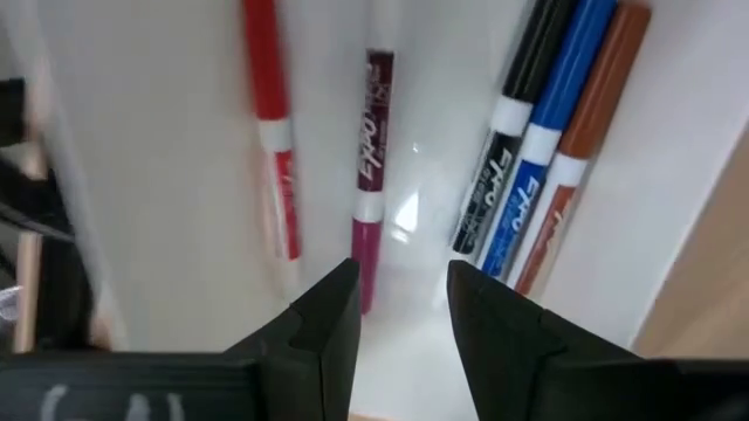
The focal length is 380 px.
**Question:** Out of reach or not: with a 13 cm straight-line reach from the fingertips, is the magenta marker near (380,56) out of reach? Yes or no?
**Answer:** No.

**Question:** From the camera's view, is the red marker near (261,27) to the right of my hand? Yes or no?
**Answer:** No.

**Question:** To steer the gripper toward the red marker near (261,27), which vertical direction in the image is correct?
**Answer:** up

